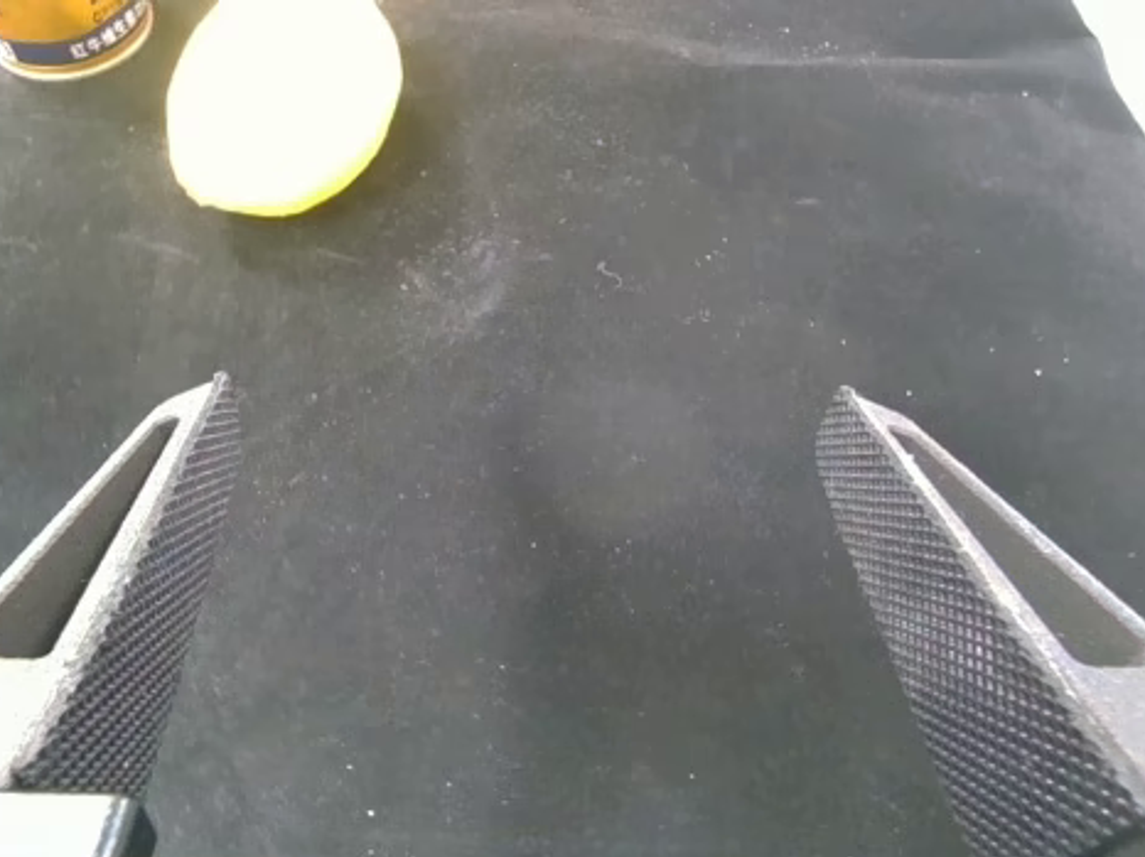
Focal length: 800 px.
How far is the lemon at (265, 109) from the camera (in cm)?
24.6
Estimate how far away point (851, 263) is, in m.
0.268
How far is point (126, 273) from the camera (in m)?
0.264
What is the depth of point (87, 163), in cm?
28.5
